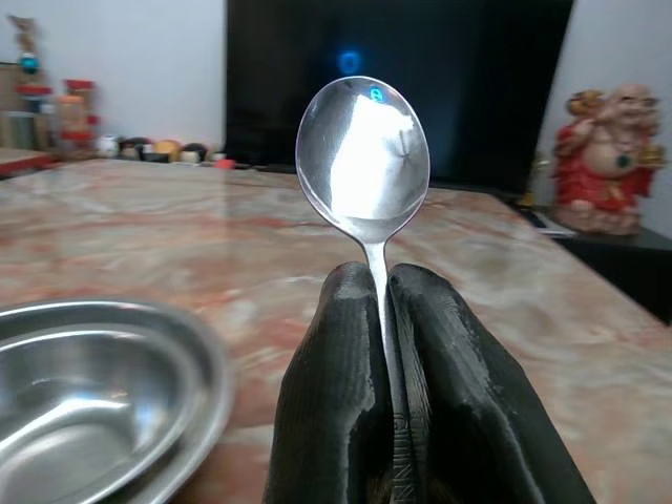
Q1. Quick one: depth of the spot at (382, 216)? (Unit: mm)
A1. Around 122 millimetres.

Q2. How far off is the spot at (48, 207) from the spot at (34, 280)? (Unit: mm)
A2. approx 255 millimetres

Q3. What's the camera's distance to the spot at (34, 280)? (Unit: mm)
A3. About 377 millimetres.

Q4. At what distance from the camera does the spot at (17, 164) appear? (Unit: mm)
A4. Around 862 millimetres.

Q5. Need depth of the spot at (160, 245) from the camera. (Unit: mm)
A5. Around 479 millimetres.

